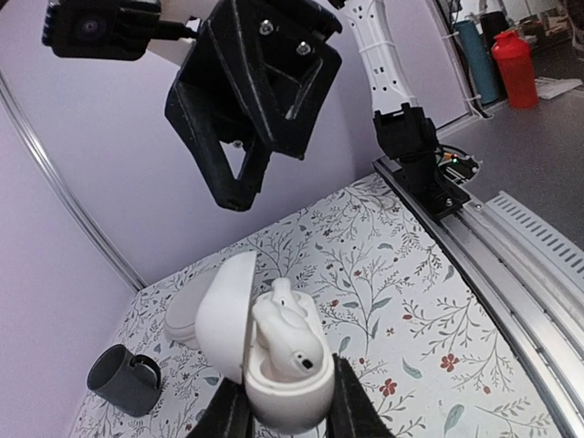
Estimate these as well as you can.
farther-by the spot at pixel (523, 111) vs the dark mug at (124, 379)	17.3 centimeters
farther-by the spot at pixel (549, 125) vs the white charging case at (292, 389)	36.9 centimeters
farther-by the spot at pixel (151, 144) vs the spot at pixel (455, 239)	30.0 centimeters
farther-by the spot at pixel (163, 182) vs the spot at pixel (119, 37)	59.1 centimeters
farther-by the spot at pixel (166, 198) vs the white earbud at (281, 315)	65.6 centimeters
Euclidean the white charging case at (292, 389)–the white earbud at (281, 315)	1.9 centimeters
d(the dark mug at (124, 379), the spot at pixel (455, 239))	48.9 centimeters
